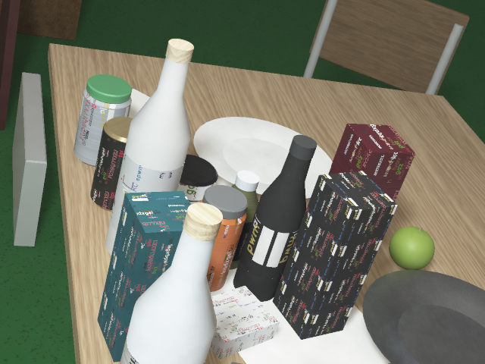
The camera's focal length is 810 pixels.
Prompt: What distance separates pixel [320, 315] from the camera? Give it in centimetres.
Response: 101.5 cm.

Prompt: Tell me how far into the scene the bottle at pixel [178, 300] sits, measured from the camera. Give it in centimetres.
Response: 69.2 cm.

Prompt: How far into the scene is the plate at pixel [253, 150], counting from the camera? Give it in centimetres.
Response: 139.1 cm.

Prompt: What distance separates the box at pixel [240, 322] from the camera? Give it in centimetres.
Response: 98.1 cm.

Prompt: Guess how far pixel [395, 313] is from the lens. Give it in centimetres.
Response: 111.2 cm.

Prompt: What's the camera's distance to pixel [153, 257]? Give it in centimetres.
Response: 84.4 cm.

